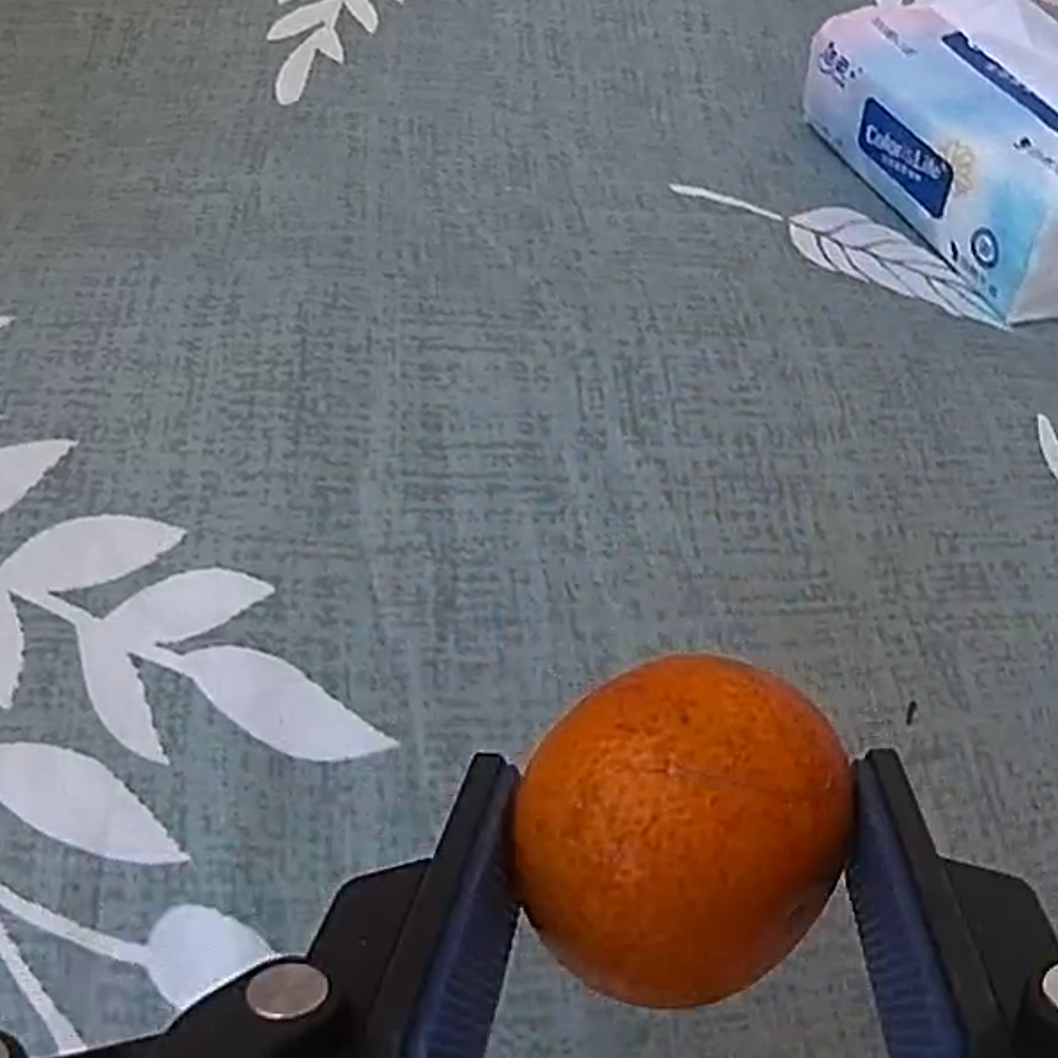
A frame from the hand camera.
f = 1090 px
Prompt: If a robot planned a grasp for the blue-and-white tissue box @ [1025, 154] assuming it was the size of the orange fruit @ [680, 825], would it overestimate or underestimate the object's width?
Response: underestimate

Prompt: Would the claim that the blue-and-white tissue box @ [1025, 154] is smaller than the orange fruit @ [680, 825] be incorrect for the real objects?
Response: yes

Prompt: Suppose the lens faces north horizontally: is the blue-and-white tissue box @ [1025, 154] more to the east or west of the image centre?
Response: east

